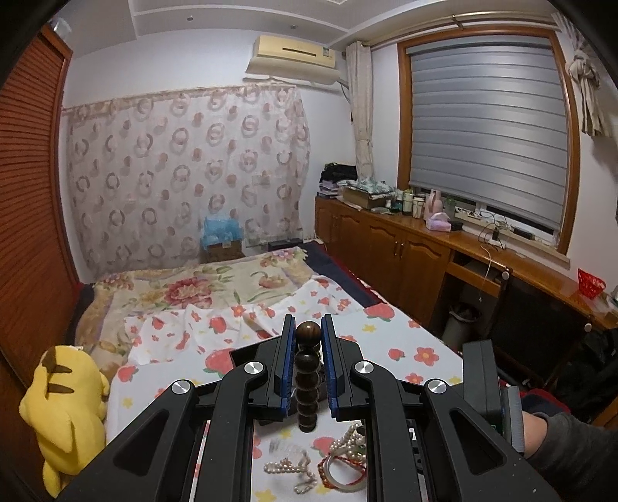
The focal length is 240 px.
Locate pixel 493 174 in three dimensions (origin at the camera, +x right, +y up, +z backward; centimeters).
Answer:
(129.5, 61.9, -121.0)

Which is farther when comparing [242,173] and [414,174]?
[242,173]

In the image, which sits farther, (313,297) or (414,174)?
(414,174)

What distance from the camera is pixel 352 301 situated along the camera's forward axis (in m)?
1.092

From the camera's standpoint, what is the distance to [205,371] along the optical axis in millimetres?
384

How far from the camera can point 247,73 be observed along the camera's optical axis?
5.226ft

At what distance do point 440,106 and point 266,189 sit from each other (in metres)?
1.743

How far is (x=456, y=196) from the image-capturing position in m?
1.550

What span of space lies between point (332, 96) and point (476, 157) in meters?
1.574

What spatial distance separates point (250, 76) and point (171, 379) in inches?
91.04

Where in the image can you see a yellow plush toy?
(66, 406)

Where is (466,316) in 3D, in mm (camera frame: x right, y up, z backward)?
(1158, -392, -1442)

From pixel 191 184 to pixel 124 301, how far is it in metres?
1.231

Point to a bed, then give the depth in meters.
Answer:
[201,282], 1.223 meters

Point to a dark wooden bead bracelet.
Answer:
[307,380]

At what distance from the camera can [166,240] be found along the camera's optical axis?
185.3 centimetres

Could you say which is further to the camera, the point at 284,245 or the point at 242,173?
the point at 284,245

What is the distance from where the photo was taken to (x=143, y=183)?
5.140ft

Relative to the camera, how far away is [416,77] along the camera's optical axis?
57.54 inches

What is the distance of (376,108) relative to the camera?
6.246ft
